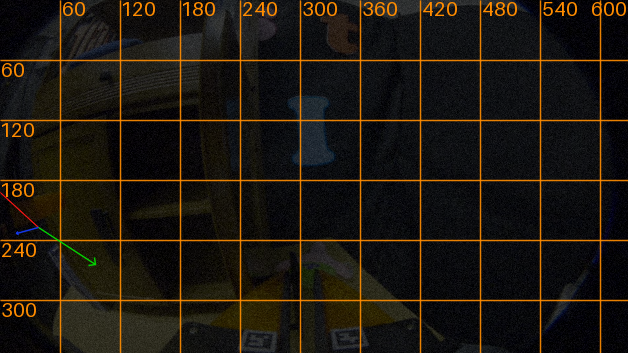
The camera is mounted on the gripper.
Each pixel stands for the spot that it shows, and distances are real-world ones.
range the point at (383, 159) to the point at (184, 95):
28.5 in
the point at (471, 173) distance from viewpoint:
20.6 in
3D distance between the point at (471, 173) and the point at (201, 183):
29.3 in
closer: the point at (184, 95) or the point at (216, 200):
the point at (216, 200)
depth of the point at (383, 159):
31.5 in
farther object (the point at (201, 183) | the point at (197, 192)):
the point at (201, 183)
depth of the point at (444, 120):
23.4 in
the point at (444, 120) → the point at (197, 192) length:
29.3 in
